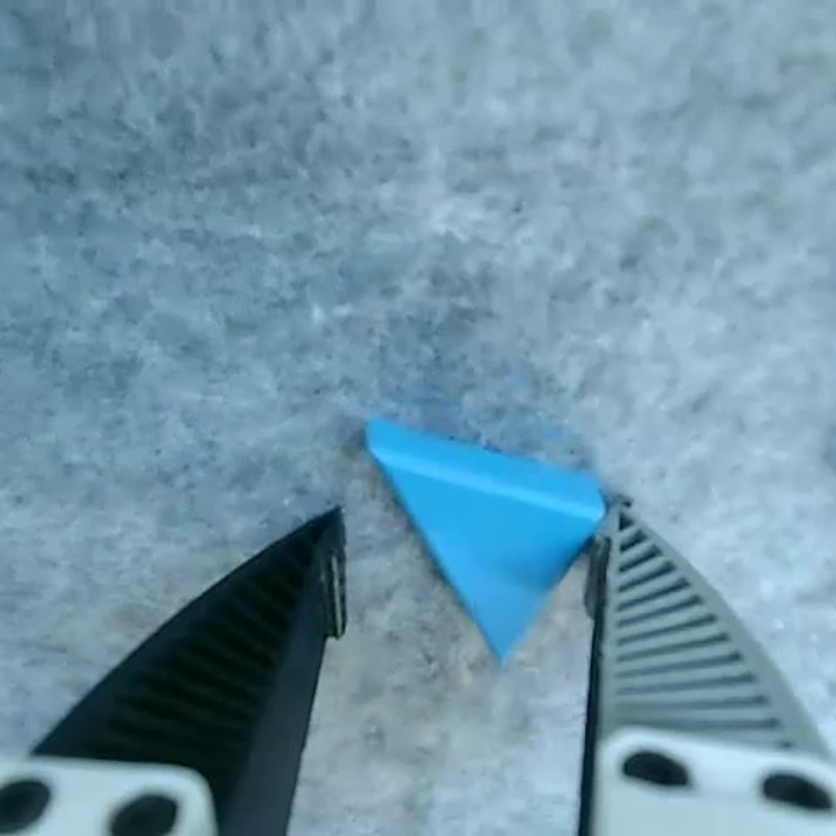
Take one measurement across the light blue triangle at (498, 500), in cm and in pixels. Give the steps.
Real span ≈ 2.1 cm
Opposite edges: (429, 544), (552, 466)
Span in pixels = √((552 - 429)² + (544 - 466)²) = 146 px
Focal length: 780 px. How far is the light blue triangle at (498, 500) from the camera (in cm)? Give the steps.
Depth = focal length · real span / span in pixels = 780 · 2.1 / 146 = 11.2 cm
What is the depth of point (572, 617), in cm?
13.1
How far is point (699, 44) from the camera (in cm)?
8.2
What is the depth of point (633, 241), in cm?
9.4
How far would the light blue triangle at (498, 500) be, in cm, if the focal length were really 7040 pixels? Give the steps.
Depth = focal length · real span / span in pixels = 7040 · 2.1 / 146 = 101.3 cm
